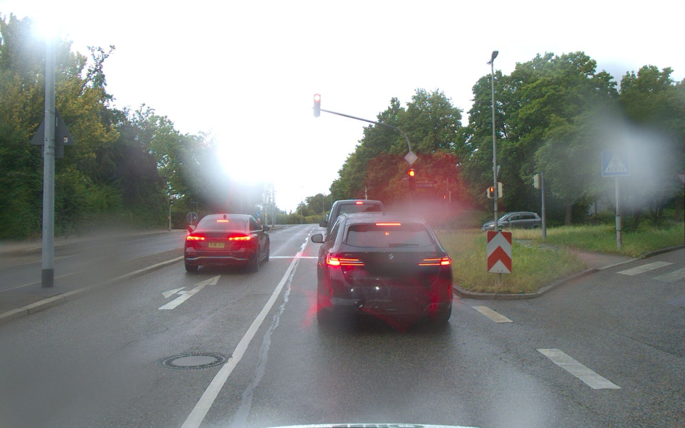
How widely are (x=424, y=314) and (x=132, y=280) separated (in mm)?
7694

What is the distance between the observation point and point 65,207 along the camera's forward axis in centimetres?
3374

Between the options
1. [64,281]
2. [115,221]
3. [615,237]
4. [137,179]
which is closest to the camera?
[64,281]

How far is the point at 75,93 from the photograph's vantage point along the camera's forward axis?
32.4 metres

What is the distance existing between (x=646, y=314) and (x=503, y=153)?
4172 centimetres

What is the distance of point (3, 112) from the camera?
26338 mm

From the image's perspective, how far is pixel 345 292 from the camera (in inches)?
287

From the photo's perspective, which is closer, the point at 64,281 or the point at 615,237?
the point at 64,281

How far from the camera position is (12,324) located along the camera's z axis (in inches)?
308

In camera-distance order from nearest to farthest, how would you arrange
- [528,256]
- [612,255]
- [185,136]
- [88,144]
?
[528,256] → [612,255] → [88,144] → [185,136]

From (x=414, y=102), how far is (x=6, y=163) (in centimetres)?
4591

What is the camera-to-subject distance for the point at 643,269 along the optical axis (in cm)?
1422

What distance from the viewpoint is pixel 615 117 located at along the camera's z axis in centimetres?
2107

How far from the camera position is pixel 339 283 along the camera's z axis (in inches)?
286

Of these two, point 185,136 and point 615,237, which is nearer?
point 615,237

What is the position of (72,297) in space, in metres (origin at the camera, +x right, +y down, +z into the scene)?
(-4.78, 1.44, 10.00)

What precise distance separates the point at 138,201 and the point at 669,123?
3651cm

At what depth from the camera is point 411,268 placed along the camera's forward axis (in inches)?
288

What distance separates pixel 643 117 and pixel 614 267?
1071 centimetres

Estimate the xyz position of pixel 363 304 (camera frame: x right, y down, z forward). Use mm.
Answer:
(192, 1124, 7250)

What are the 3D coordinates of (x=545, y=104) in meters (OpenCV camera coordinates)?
(15.91, -8.15, 46.36)

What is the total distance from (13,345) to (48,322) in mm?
1436

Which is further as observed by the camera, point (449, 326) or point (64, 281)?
point (64, 281)
